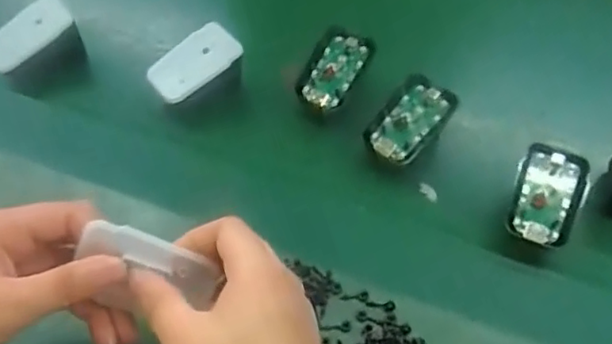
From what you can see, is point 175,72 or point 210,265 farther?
point 175,72

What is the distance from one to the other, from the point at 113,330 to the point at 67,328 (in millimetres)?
73

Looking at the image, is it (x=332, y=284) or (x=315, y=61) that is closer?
(x=332, y=284)

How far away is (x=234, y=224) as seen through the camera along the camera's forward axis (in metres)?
0.30

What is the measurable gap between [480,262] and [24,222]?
0.28 m

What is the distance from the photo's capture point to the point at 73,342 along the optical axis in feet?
1.18

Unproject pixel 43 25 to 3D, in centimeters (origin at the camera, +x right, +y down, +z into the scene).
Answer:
(-19.3, -10.7, 45.8)

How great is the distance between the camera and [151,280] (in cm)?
29.8

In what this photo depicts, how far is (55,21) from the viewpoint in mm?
456

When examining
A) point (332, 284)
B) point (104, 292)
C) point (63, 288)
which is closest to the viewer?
point (63, 288)

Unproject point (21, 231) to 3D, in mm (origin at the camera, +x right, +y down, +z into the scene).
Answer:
(-131, 28, 289)

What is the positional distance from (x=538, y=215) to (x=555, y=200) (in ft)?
0.05

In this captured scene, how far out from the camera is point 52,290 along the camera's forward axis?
28.3cm

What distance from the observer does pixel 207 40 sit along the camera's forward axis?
0.46 meters

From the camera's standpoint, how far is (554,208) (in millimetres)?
406

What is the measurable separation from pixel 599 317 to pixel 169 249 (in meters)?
0.28

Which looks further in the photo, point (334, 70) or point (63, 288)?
point (334, 70)

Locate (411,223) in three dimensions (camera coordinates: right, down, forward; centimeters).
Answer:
(7.2, 3.5, 43.0)

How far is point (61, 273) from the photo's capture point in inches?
11.39

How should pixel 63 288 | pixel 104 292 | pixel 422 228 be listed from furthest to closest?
1. pixel 422 228
2. pixel 104 292
3. pixel 63 288

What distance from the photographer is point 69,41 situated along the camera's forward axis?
1.509ft

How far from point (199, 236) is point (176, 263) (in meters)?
0.02

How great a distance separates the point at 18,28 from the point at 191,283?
0.885 ft
